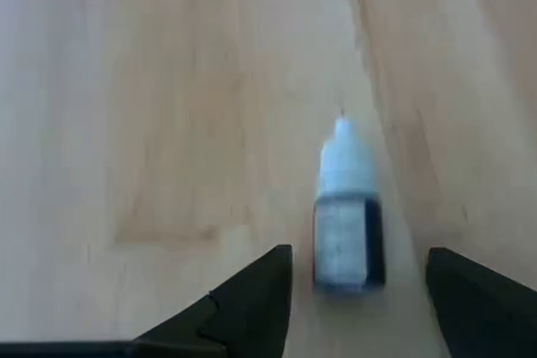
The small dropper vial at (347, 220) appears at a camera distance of 0.10 metres.
